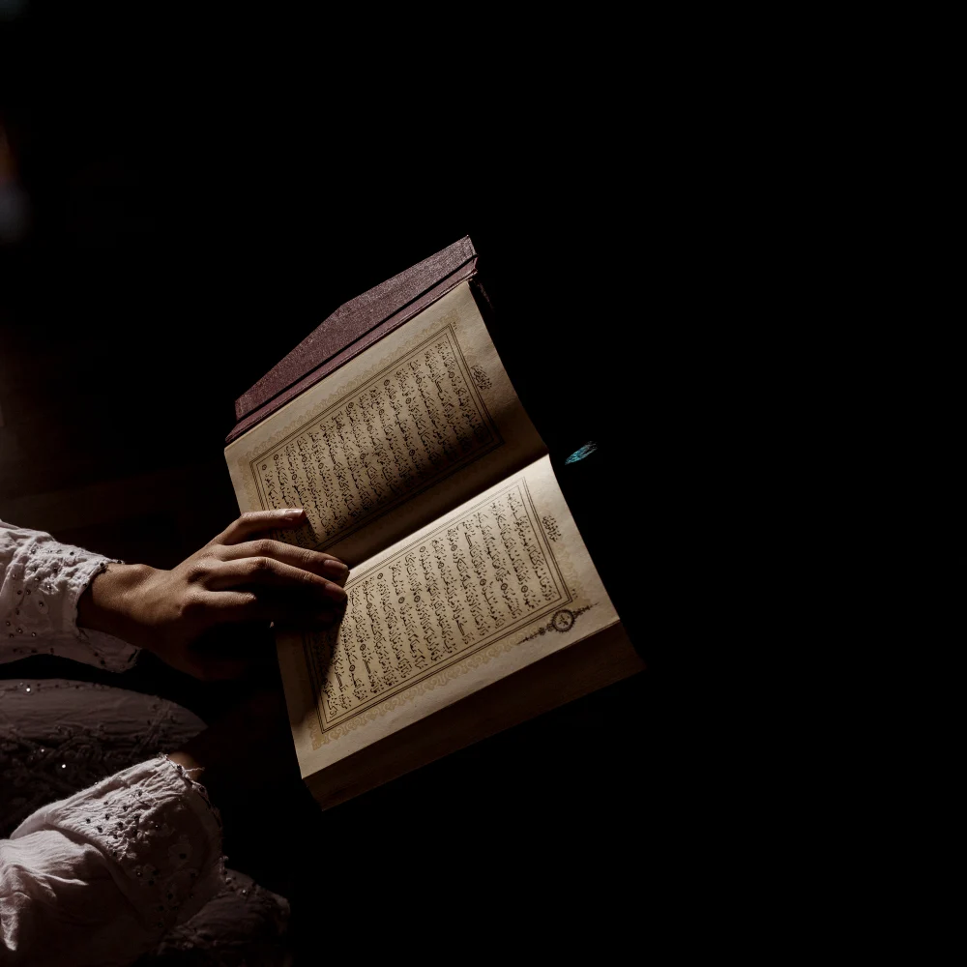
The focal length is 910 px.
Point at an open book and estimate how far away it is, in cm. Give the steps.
Pixel: (423, 537)
Edge pixels: (388, 285), (454, 749)
Span in the image = √((454 − 388)² + (749 − 285)²) = 469 px
Real span ≈ 27.0 cm
Distance from the camera = focal length × real span ÷ span in the image = 910 × 27.0 ÷ 469 = 52.4 cm
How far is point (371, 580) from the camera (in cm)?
53.6
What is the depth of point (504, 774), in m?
0.676
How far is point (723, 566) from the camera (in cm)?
63.2
